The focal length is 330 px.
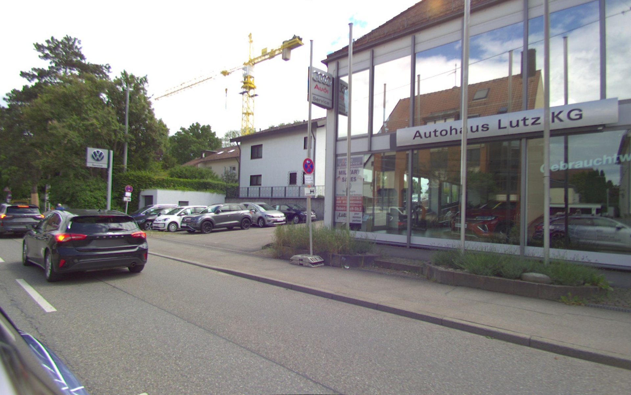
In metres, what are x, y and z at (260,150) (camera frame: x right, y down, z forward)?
(-4.84, -4.38, 31.95)

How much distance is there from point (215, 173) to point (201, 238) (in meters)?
30.7

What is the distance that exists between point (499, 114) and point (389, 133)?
316cm

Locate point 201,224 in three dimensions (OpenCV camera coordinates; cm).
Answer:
(-571, 145, 1725)

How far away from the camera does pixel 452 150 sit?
1194 cm

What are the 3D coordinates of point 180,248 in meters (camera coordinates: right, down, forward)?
(-4.70, 1.81, 11.83)

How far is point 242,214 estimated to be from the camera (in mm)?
19308

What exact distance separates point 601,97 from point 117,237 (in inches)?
409

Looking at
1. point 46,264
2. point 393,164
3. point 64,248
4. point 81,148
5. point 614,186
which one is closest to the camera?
point 64,248

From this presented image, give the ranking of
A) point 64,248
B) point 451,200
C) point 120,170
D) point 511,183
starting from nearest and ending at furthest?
1. point 64,248
2. point 511,183
3. point 451,200
4. point 120,170

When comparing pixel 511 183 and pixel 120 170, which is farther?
pixel 120 170

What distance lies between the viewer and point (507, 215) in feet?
26.9

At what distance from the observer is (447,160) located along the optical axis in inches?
547

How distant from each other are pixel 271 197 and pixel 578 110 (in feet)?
81.6

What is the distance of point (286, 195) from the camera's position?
1125 inches

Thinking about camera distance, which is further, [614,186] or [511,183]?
[511,183]

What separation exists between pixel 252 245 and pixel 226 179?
1124 inches

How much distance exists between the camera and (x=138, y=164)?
99.0ft

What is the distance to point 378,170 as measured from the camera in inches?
590

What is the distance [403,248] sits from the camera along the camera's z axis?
31.5 feet

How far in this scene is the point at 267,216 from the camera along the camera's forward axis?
20463 mm

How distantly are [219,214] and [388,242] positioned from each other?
10.9 meters
